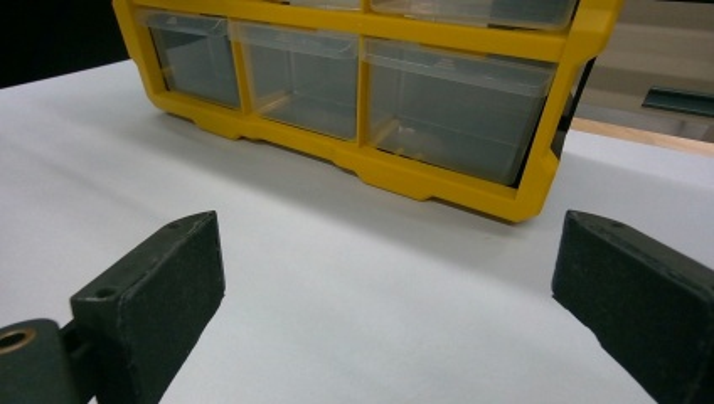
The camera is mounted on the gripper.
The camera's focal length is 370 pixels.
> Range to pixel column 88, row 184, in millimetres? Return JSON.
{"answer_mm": 287}
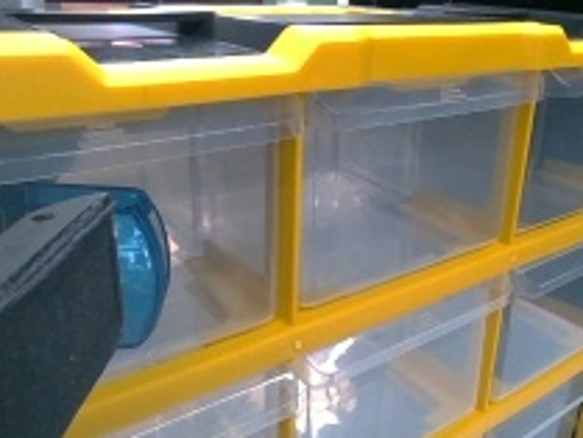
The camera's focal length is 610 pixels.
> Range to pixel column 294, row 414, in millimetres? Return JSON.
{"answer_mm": 233}
